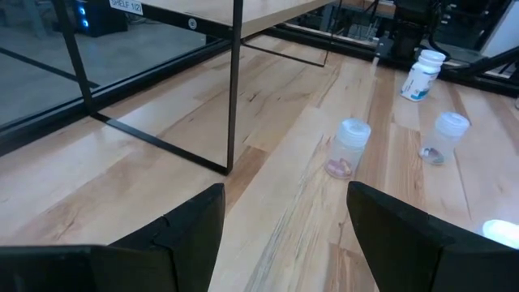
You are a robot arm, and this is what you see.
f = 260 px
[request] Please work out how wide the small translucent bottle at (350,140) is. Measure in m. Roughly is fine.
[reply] 0.03 m.
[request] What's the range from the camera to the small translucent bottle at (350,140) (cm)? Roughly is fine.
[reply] 27 cm.
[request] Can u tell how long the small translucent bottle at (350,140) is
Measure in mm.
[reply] 69 mm.
